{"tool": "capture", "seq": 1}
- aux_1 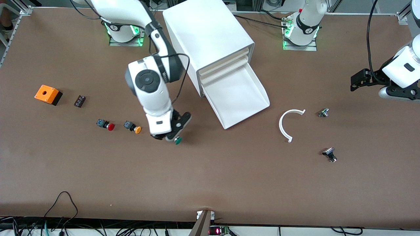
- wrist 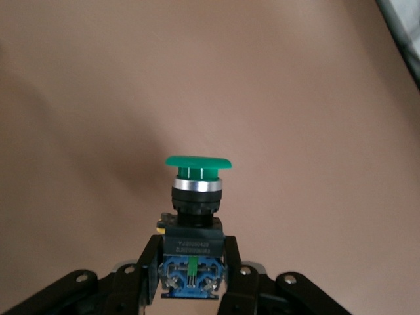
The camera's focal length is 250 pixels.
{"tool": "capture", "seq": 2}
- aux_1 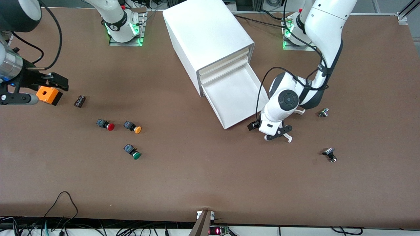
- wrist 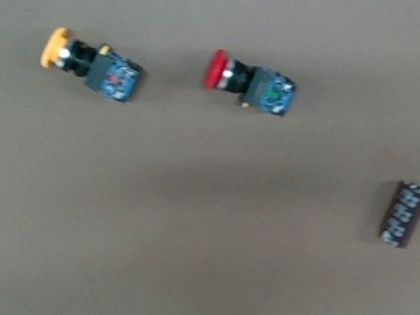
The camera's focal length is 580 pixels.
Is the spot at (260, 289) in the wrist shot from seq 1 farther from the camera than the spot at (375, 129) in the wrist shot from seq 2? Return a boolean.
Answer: False
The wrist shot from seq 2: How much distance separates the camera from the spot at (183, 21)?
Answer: 528 millimetres
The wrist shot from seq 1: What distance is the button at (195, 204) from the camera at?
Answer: 139 millimetres
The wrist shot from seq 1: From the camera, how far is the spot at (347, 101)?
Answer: 347 millimetres
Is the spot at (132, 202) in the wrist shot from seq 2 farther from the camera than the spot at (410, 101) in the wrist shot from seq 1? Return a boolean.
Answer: True
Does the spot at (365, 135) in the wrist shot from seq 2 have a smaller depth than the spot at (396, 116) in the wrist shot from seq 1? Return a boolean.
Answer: False
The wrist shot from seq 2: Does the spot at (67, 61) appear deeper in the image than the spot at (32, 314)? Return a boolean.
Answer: False
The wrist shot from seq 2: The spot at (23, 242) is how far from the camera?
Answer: 595 millimetres
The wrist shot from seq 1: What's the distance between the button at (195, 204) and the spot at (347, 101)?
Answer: 304 millimetres
